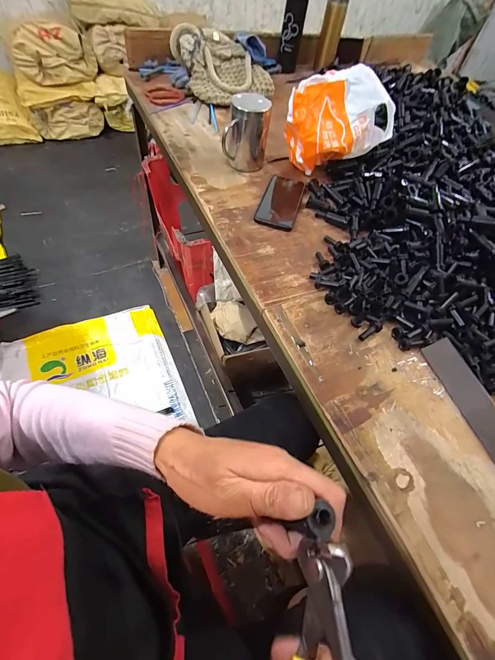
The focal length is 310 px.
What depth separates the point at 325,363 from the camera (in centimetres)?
43.4

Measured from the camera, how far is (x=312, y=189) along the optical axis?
0.64 m

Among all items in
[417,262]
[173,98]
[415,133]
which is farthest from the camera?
[173,98]

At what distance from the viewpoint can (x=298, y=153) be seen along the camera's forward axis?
2.134ft

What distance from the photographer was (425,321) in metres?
0.47

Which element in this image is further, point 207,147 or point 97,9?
point 97,9

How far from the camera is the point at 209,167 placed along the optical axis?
0.67 m

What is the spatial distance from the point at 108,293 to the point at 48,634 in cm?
129.7

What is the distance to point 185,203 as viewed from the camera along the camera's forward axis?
117.8 cm

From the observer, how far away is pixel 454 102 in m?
0.80

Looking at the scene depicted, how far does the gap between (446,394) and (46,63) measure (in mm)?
2247

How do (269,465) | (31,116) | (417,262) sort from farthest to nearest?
1. (31,116)
2. (417,262)
3. (269,465)

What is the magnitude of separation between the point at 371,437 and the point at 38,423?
0.36m

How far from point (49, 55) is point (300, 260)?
1953mm

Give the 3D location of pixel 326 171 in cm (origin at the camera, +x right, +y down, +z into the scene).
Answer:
(17.7, -35.6, 70.7)

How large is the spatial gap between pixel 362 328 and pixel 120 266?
48.53 inches

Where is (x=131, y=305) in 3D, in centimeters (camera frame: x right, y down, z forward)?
(-49.2, -10.5, 133.2)

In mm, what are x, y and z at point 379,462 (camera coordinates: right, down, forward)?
(155, 155, 369)

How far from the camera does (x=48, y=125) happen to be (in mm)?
1796

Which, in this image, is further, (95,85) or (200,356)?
(95,85)

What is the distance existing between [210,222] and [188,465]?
0.45 metres

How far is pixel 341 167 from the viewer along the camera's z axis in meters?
0.69

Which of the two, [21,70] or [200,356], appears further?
[21,70]
